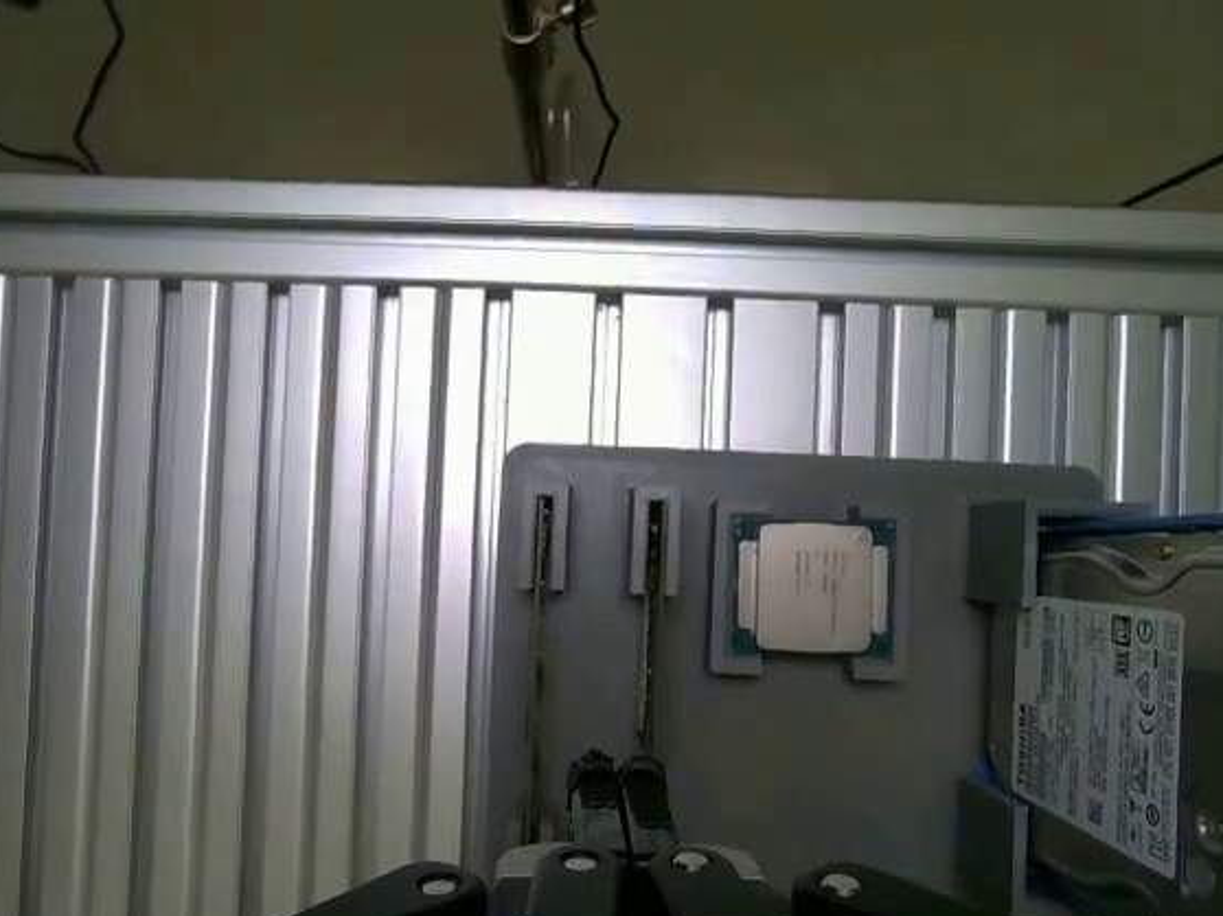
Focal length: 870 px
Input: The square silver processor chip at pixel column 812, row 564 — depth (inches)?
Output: About 11.1 in.
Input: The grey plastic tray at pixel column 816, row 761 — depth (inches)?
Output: About 11.5 in.
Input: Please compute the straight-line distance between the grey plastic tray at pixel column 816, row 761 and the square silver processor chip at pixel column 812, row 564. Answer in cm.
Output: 6.9 cm
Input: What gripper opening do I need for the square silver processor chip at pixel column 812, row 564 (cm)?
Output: 3.8 cm or so.
